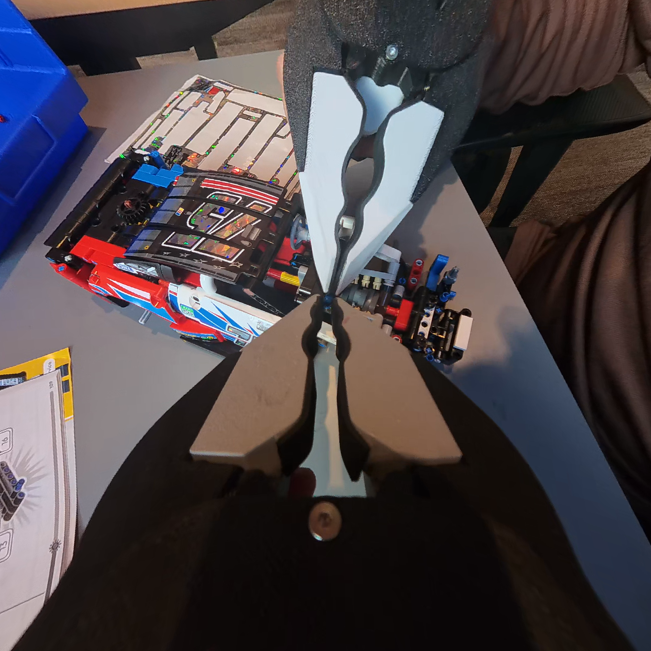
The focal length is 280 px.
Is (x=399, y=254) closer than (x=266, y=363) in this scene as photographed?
No

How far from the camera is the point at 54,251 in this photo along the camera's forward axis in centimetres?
19.2

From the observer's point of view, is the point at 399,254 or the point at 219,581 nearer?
the point at 219,581

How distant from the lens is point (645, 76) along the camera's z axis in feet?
4.323

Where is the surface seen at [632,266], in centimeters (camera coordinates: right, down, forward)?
(21.7, -4.2, 19.6)

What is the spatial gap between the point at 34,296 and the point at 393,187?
0.294m

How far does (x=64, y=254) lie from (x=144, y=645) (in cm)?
23.4

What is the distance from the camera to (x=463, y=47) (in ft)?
0.393

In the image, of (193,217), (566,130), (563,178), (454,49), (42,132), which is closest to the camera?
(454,49)

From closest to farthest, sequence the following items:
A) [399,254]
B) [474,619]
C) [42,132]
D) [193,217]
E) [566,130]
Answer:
[474,619] < [193,217] < [399,254] < [42,132] < [566,130]

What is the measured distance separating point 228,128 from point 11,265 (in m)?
0.240

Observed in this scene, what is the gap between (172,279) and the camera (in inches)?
6.64

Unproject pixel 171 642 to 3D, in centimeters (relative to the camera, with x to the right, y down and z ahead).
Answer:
(-2.1, 4.3, 3.8)

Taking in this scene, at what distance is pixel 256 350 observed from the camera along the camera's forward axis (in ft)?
0.315

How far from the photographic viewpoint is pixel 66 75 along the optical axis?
260mm

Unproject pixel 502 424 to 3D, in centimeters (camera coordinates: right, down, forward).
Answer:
(12.1, 6.8, 19.0)

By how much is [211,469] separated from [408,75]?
0.562ft

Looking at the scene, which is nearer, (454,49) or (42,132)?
(454,49)

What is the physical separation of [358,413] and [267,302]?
104 mm

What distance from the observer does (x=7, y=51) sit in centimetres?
25.5

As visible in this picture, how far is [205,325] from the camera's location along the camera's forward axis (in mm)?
195

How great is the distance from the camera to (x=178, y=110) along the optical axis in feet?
1.033

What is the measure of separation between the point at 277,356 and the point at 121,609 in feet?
0.205
